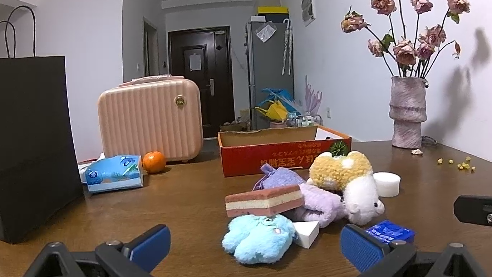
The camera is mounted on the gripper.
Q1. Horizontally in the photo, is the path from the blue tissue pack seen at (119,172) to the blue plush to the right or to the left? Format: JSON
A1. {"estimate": "right"}

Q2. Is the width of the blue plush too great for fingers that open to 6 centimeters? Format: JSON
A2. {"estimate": true}

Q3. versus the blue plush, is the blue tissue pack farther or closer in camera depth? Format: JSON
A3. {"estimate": "farther"}

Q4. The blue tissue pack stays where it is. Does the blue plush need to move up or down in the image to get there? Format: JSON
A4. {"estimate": "up"}

